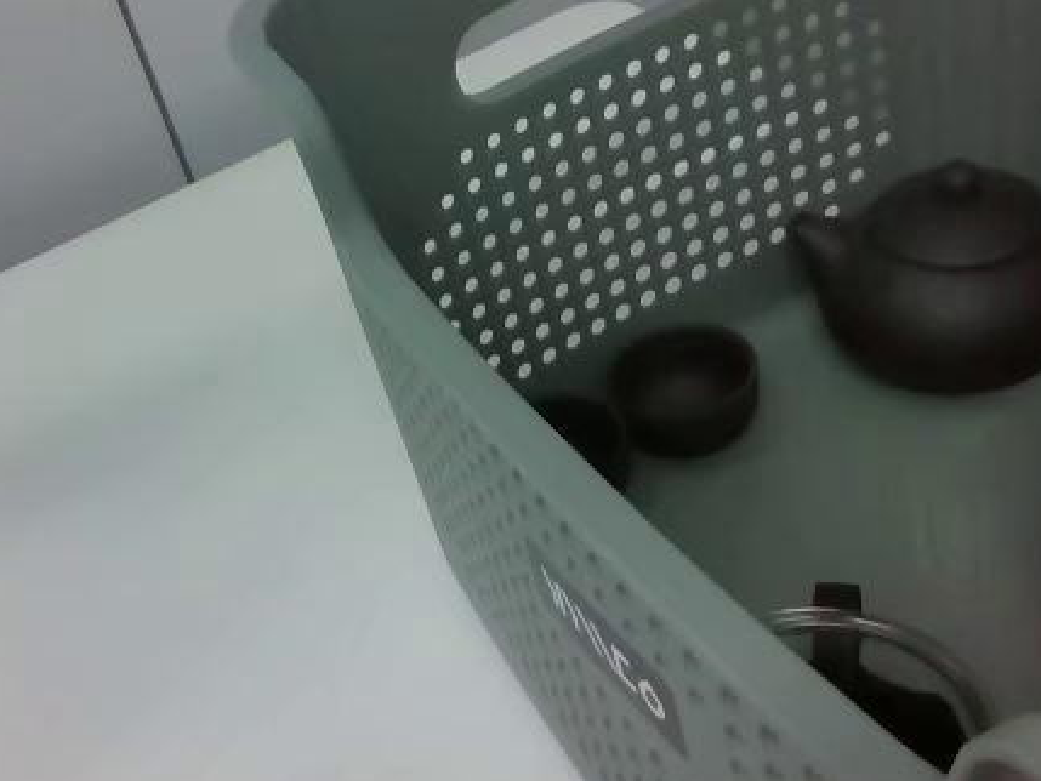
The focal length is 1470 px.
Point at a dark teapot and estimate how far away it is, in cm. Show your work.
Location: (957, 284)
Endpoints: (930, 169), (1005, 385)
Apparent span = √((1005 - 930)² + (385 - 169)²) = 229 px
Actual span ≈ 7.1 cm
Distance = focal length × actual span / apparent span = 1470 × 7.1 / 229 = 45.6 cm
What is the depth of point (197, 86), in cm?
74.2
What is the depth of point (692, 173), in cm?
47.6
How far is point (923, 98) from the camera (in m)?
0.491
